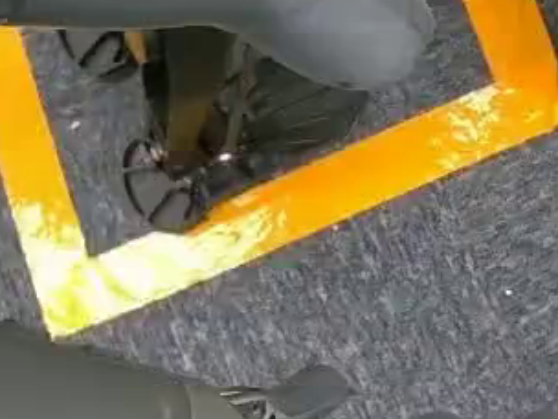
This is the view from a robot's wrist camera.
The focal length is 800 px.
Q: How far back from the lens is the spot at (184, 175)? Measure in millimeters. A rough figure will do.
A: 757 millimeters
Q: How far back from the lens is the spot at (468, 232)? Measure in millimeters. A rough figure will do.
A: 705 millimeters
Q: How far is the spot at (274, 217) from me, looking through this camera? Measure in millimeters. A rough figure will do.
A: 768 millimeters
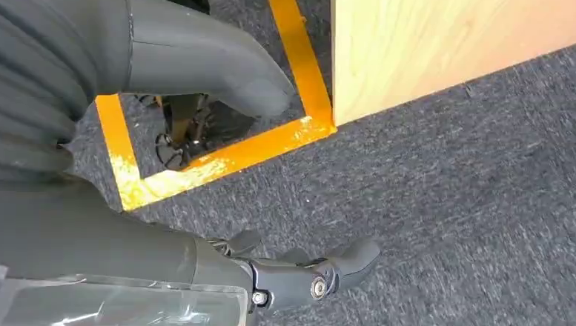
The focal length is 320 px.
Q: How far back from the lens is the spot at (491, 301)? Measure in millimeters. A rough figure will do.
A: 644 millimeters
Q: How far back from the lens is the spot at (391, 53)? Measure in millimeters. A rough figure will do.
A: 447 millimeters
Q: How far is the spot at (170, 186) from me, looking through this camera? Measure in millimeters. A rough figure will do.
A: 770 millimeters
